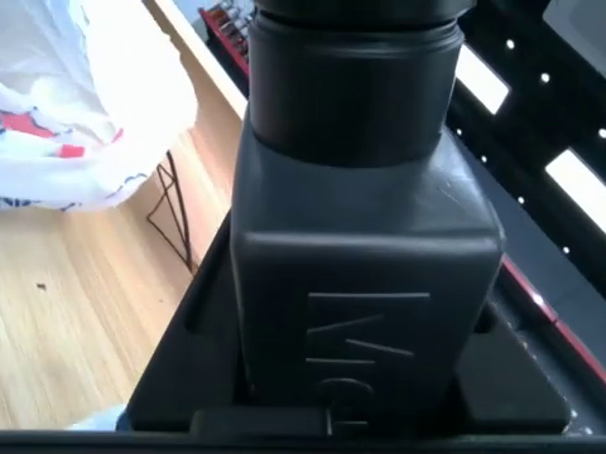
What's the z-distance of point (284,154) from the camera?
67 mm
Tell me: point (211,124) or point (516,385), which is nearer the camera?
point (516,385)
Please tell me whether point (357,390) or point (129,362) is farther from the camera.
point (129,362)
Along the viewing direction, how far away is point (273,397)?
75 mm
distance camera point (317,30)
56 mm
